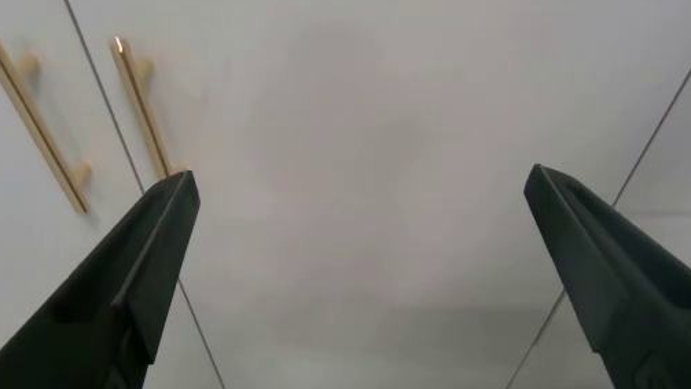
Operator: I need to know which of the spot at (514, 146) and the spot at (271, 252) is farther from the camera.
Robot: The spot at (271, 252).
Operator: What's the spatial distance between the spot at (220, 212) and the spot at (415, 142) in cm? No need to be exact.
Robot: Approx. 18 cm.
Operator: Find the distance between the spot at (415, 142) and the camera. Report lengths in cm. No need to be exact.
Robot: Approx. 33 cm.
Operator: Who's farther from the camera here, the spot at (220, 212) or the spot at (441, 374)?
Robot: The spot at (441, 374).
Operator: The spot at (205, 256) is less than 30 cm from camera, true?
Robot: No.
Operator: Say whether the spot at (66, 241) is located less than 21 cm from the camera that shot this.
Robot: No.
